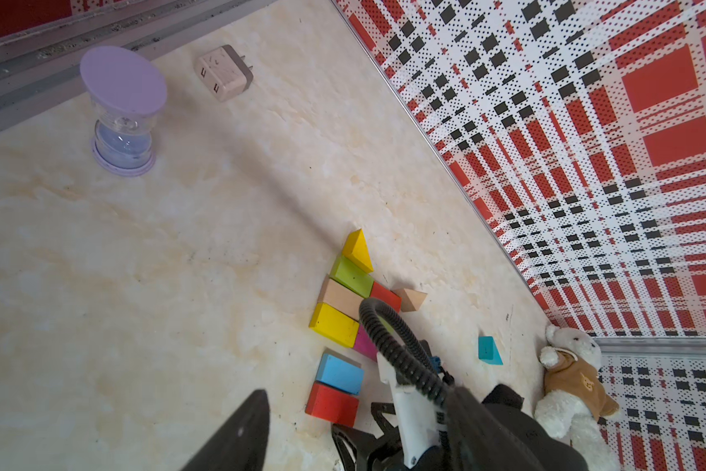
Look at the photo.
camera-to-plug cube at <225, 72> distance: 30.5 centimeters.
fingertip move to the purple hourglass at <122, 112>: Left by 15.0 centimeters; up by 7.9 centimeters; forward by 13.2 centimeters.
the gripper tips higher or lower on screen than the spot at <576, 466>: Higher.
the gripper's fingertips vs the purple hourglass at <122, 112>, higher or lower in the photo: Lower.
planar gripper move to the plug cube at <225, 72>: Left by 14.4 centimeters; up by 10.8 centimeters.
